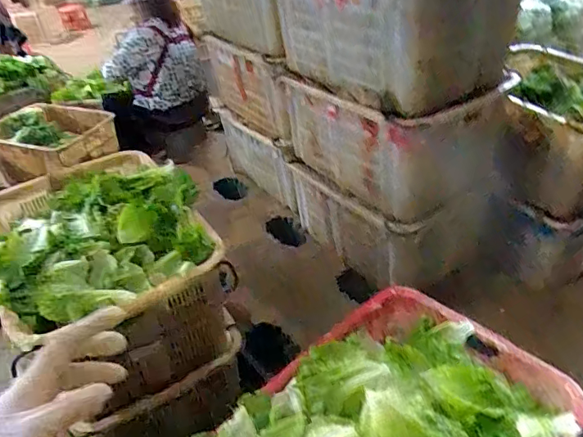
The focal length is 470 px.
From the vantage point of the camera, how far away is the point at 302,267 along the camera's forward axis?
6.430ft

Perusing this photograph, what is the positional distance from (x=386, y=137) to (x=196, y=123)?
1692mm

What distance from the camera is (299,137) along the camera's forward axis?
1807mm

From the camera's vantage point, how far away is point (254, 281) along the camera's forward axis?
2.037m

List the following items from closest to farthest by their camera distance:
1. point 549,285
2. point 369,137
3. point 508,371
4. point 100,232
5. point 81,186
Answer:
point 508,371 → point 100,232 → point 81,186 → point 369,137 → point 549,285

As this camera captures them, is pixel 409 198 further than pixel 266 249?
No

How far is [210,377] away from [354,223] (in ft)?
2.328

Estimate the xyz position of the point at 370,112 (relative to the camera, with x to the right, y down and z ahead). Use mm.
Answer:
(219, -294, 1308)

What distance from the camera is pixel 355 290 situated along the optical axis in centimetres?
171.3

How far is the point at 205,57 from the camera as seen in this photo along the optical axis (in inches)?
85.89

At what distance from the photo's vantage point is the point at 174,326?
110.4 centimetres

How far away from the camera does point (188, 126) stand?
2.805m

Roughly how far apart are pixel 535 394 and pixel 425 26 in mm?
852

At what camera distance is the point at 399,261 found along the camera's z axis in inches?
64.91

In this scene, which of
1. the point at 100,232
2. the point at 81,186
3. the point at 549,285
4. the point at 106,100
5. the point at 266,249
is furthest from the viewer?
the point at 106,100

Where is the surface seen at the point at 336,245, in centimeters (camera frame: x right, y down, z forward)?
(17.0, 10.5, 179.5)

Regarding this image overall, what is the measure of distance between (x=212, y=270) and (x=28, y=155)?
1693mm

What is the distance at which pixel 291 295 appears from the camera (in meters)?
2.002

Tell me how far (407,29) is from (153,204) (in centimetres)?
75.6

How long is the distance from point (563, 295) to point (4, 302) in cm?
172.9

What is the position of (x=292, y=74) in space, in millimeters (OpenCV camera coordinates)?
(4, -458, 1499)

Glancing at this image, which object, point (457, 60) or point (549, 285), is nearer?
point (457, 60)

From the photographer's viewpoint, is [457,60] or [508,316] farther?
[508,316]
